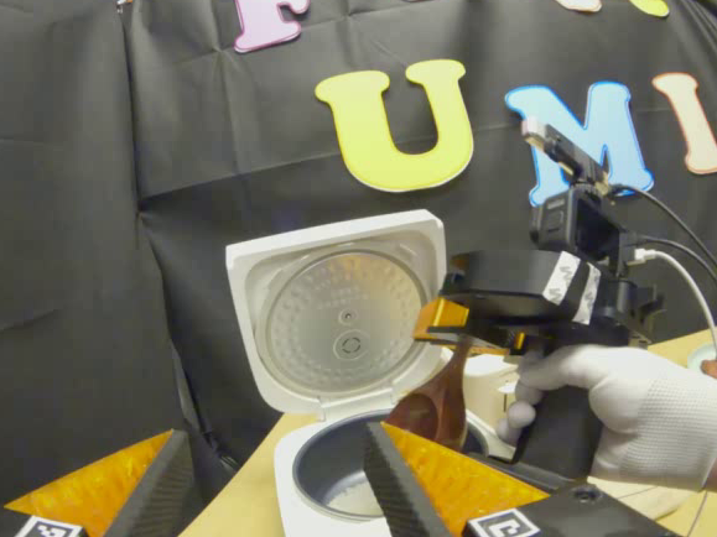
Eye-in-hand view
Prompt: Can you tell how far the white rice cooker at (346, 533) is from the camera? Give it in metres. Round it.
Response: The white rice cooker at (346, 533) sits 0.31 m from the camera.

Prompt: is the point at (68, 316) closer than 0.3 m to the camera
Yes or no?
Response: No

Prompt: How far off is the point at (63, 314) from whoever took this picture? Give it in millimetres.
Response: Measured from the camera, the point at (63, 314) is 628 mm away.

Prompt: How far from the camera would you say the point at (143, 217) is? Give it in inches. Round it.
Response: The point at (143, 217) lies at roughly 36 in from the camera.

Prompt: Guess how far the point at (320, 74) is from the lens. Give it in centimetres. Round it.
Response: In this image, the depth of the point at (320, 74) is roughly 85 cm.

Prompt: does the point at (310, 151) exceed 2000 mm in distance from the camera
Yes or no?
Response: No

